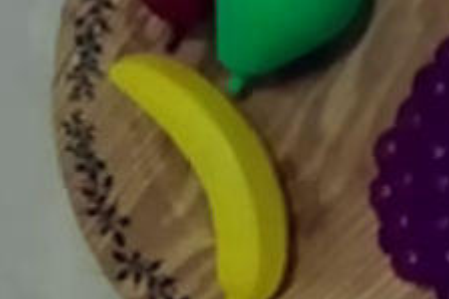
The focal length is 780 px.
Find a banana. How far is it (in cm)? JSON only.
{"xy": [203, 123], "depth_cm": 37.3}
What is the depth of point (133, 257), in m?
0.433
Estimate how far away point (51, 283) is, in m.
0.477
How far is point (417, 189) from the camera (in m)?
0.310
